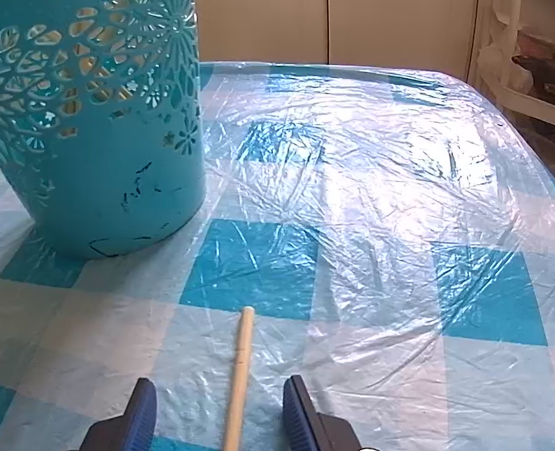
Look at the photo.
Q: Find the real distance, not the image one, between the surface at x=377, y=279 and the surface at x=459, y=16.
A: It's about 89.9 cm.
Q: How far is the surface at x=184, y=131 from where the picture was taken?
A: That's 16.5 cm.
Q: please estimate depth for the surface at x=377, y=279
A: 16.1 cm.
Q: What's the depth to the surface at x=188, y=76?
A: About 15.5 cm from the camera.
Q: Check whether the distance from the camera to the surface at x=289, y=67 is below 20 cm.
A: no
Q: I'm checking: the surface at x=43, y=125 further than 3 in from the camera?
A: yes
